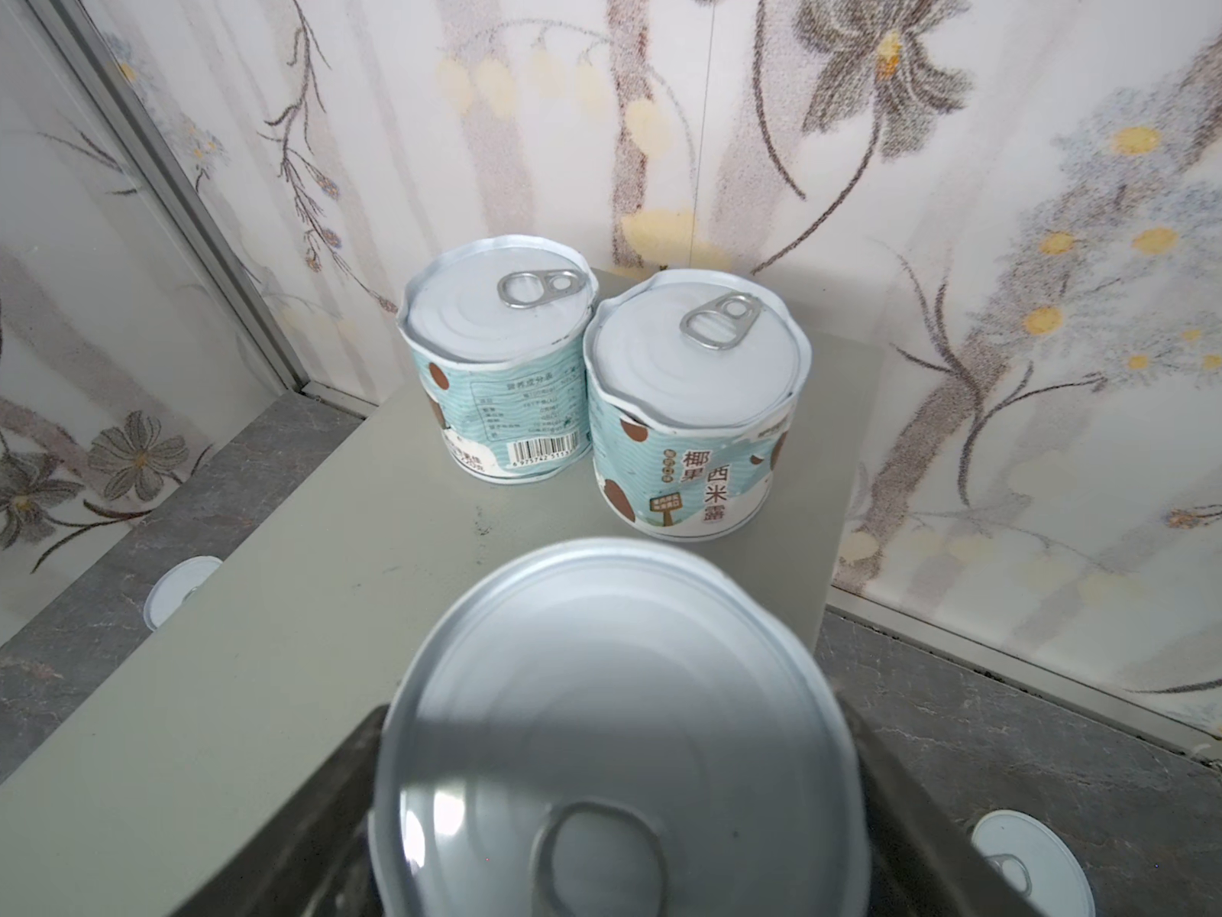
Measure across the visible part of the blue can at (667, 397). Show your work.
Real size ≈ 6.7 cm
Edge pixels: (587, 371), (785, 436)
Apparent size = √((785 - 587)² + (436 - 371)²) = 208 px
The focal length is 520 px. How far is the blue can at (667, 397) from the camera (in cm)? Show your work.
Depth = focal length · real size / apparent size = 520 · 6.7 / 208 = 16.8 cm
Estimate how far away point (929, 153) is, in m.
0.295
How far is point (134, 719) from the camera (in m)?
0.167
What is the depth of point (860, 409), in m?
0.236
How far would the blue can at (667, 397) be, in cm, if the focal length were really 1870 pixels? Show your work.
Depth = focal length · real size / apparent size = 1870 · 6.7 / 208 = 60.2 cm
